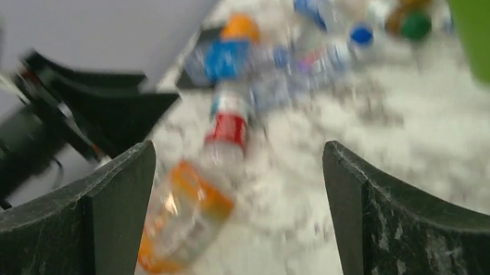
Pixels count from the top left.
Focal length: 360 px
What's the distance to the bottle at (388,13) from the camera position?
Approx. 19.9 inches.
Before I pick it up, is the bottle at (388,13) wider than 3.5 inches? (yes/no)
No.
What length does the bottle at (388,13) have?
Approx. 3.9 inches.
